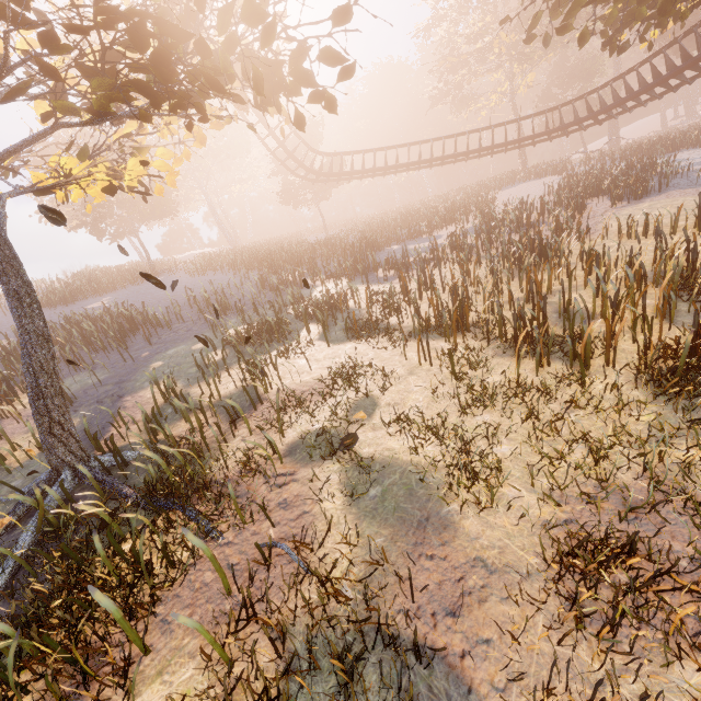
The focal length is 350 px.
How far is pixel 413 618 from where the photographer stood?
3.73 metres

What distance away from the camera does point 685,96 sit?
63.5 meters

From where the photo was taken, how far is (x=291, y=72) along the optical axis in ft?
19.8

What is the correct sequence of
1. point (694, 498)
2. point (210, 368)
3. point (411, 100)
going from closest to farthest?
point (694, 498)
point (210, 368)
point (411, 100)

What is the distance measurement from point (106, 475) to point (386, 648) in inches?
239

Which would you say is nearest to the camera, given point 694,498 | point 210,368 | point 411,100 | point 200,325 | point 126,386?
point 694,498

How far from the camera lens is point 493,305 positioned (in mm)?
10031

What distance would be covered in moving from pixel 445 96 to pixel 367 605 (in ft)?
161

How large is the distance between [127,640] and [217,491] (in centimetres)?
226

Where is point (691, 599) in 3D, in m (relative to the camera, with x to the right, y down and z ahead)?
(3.21, 2.35, 3.30)

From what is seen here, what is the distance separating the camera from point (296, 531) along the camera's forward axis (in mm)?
5105

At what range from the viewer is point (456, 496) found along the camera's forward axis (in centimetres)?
499

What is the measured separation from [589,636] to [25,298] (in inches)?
360

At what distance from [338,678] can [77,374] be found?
14.2m

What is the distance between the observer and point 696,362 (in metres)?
6.03

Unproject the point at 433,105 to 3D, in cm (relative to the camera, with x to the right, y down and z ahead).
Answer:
(1065, -3154, 4516)

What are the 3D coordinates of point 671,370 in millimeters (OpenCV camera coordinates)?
(5338, 336, 5820)

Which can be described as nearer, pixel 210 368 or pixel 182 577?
pixel 182 577

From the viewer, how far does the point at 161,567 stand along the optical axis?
16.6 feet

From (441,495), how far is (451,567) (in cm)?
107

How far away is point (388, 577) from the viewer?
4090 millimetres

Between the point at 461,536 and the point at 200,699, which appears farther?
the point at 461,536

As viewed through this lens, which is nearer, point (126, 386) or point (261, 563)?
point (261, 563)
